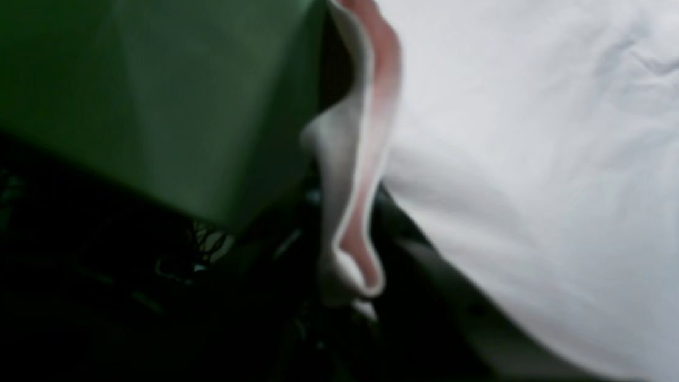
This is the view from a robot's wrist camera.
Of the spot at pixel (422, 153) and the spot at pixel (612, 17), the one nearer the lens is the spot at pixel (422, 153).
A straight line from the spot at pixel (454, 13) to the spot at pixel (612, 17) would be 18.8 centimeters long.
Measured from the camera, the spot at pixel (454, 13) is 27.9 centimeters away.
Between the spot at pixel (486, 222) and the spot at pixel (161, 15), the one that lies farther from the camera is the spot at pixel (486, 222).
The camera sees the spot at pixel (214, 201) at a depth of 22.1 centimeters.
